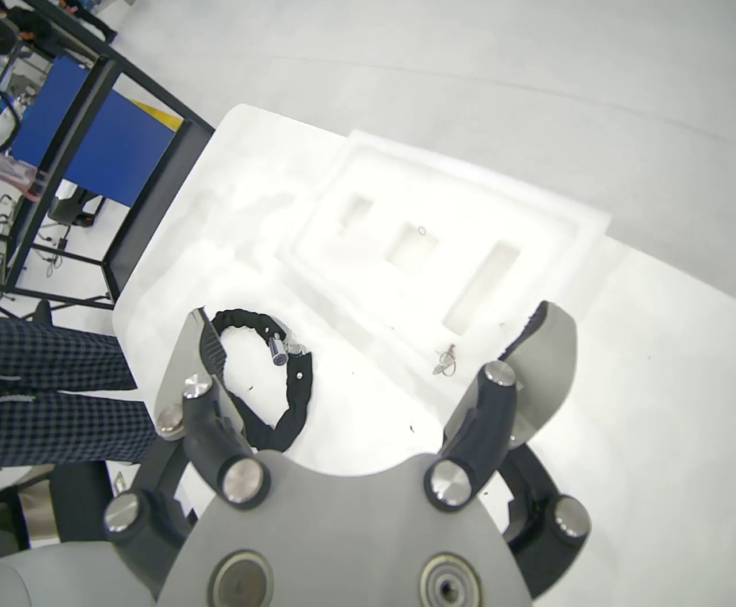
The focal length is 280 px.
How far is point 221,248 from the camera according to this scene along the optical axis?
0.496 metres

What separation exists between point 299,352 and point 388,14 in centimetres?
175.8

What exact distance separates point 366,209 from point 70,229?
387.2cm

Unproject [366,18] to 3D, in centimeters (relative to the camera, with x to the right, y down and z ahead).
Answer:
(3.7, -143.0, 135.7)

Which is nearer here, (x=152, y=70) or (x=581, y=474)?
(x=581, y=474)

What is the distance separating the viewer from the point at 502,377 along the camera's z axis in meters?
0.076

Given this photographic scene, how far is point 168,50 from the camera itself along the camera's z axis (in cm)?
250.3

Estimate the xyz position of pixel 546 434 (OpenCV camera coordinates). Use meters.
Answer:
(0.167, 0.129, 0.233)

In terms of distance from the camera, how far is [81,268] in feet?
7.482

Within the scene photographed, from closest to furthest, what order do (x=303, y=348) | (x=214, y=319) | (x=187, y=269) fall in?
(x=303, y=348)
(x=214, y=319)
(x=187, y=269)

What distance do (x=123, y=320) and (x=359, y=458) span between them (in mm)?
627

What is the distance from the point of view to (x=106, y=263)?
1130 mm

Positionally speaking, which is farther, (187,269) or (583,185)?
(583,185)

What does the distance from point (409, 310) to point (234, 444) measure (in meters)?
0.231

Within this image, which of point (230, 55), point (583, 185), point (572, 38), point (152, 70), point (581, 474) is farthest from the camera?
point (152, 70)

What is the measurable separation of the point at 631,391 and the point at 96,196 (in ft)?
10.895

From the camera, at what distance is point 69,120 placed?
76.8 centimetres

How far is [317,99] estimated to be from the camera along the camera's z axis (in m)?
1.380

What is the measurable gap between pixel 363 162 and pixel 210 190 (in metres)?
0.378

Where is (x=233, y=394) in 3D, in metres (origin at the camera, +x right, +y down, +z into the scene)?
(-0.190, 0.156, 0.407)

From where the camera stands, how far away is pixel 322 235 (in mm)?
352

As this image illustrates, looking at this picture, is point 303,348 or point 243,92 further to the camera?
point 243,92

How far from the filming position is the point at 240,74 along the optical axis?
69.72 inches
